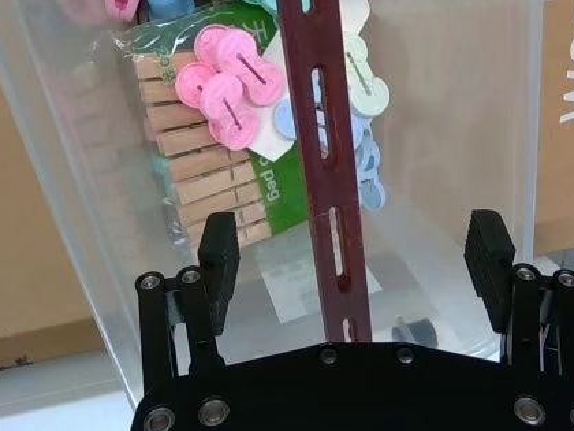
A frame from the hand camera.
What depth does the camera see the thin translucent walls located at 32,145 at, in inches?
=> 7.1 in
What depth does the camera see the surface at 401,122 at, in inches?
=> 14.7 in
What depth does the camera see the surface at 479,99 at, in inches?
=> 15.0 in
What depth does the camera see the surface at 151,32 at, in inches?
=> 11.2 in
